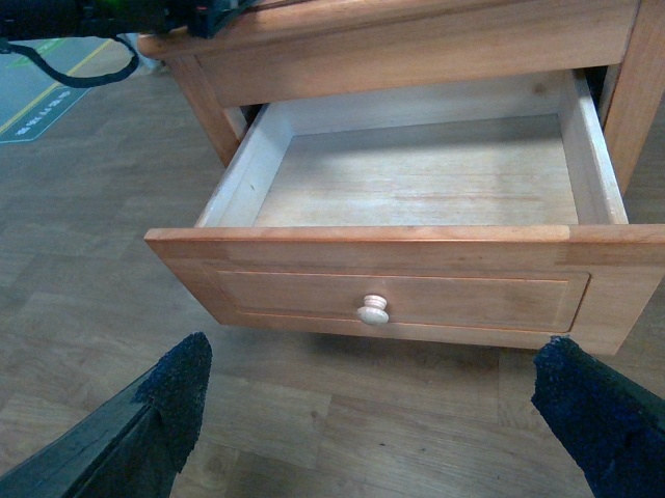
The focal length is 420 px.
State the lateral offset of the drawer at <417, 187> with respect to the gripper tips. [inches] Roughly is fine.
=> Something like 3 inches to the right.
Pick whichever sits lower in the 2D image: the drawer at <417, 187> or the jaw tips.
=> In the 2D image, the jaw tips appear lower than the drawer at <417, 187>.
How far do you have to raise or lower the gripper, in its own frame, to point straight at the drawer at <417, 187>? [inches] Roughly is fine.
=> The TCP, moving up or down in the end effector's frame to center on the drawer at <417, 187>, needs to go 4 inches down.
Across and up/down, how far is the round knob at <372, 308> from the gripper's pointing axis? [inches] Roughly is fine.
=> Move 1 inch to the right and 5 inches down.
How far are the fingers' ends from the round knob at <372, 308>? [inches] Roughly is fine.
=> Estimated at 9 inches.
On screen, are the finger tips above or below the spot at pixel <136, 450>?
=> In the image, the finger tips are above the spot at pixel <136, 450>.
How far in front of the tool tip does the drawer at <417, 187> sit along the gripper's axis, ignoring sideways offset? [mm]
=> 351 millimeters along the approach axis.
